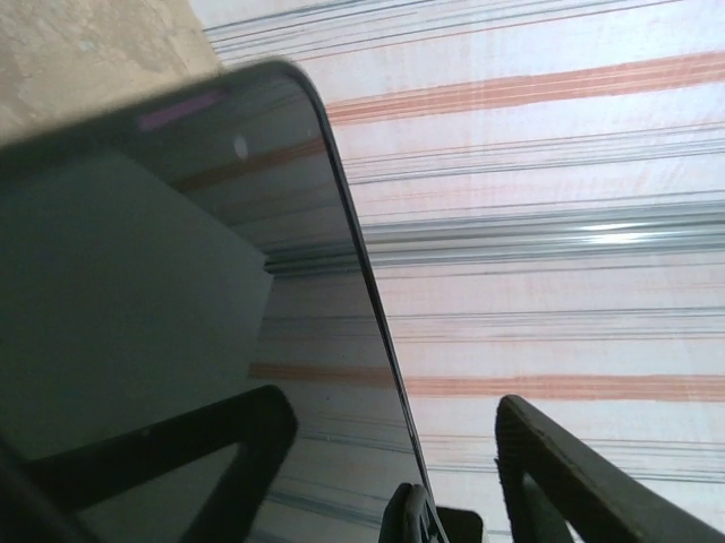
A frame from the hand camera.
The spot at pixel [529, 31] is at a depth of 17.8 in.
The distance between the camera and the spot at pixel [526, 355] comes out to 26.9 in.
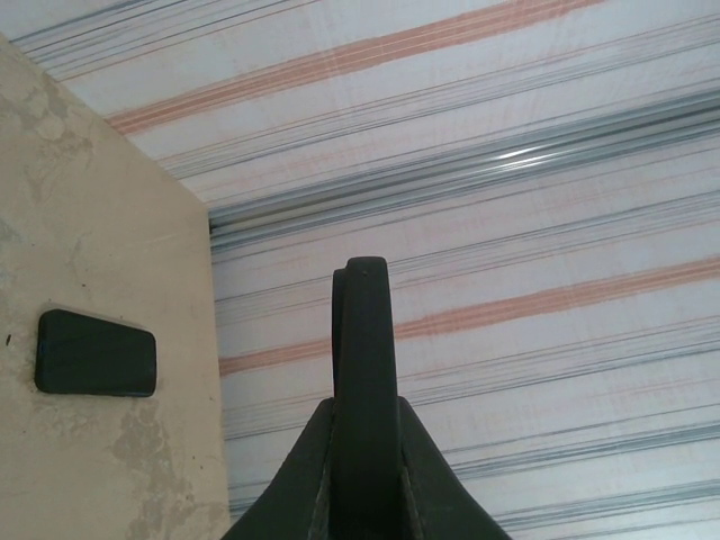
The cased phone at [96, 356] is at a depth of 16.7 in.
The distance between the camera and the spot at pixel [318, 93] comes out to 22.1 in.
